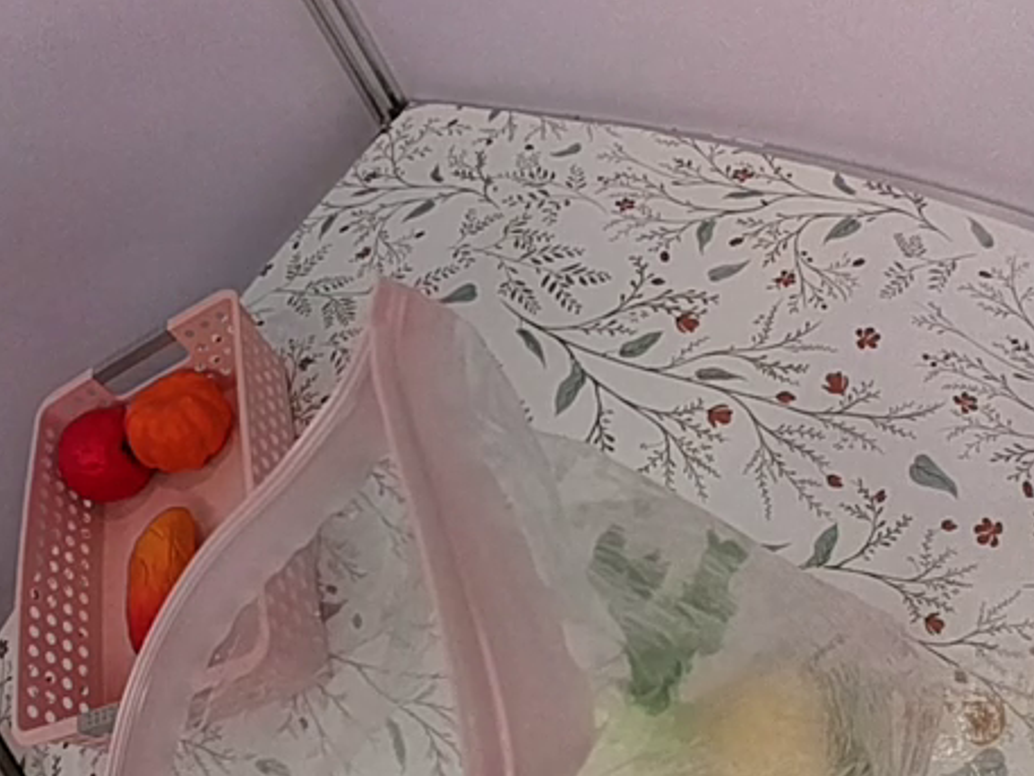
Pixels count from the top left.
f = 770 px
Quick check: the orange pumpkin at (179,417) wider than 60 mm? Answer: yes
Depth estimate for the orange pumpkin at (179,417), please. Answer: 536 mm
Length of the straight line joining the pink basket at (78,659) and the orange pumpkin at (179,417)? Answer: 193 mm
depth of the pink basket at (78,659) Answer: 500 mm
